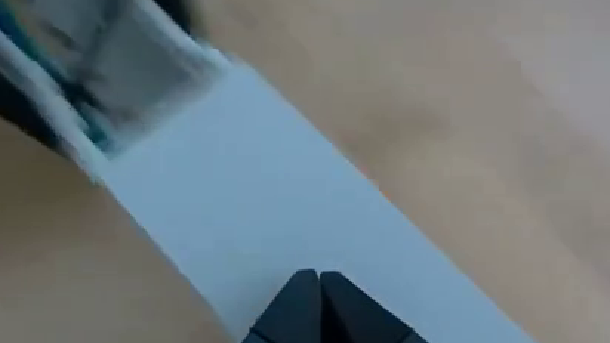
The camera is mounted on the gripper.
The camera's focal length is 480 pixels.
Input: Estimate how far the surface at x=292, y=3 lies from the surface at x=581, y=185 in the physical scene.
A) 7 cm B) 4 cm C) 13 cm D) 2 cm
Output: C
Input: Estimate how far the surface at x=42, y=250 lies from the surface at x=415, y=6 in the physical scene.
A) 29 cm B) 10 cm C) 17 cm D) 50 cm
Output: C
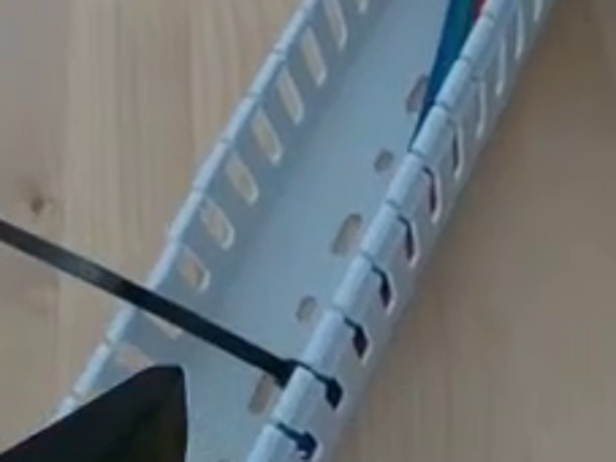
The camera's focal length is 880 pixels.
Input: Estimate how far the surface at x=90, y=338 lies from the surface at x=335, y=96 in the physical scene.
A) 48 cm B) 5 cm C) 22 cm D) 11 cm
Output: D
Input: Estimate how far the surface at x=332, y=447 lies from the surface at x=606, y=139 in the physical scene.
A) 12 cm B) 26 cm
Output: A
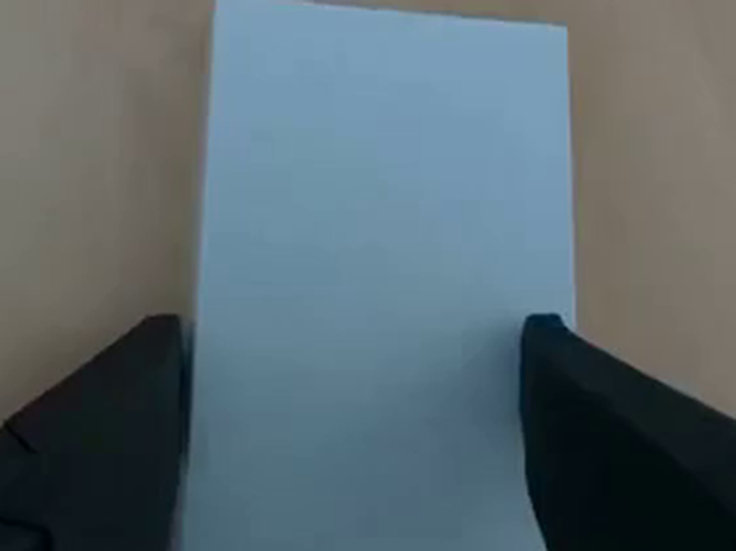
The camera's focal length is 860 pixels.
Input: Estimate how far the surface at x=170, y=388 lies from the surface at x=338, y=357 in the physical scene.
A) 4 cm B) 2 cm C) 6 cm
Output: B
Input: Estimate how far the surface at x=61, y=257 lies from the surface at x=270, y=396 in the physical scene.
A) 3 cm B) 19 cm C) 6 cm D) 11 cm
Output: A
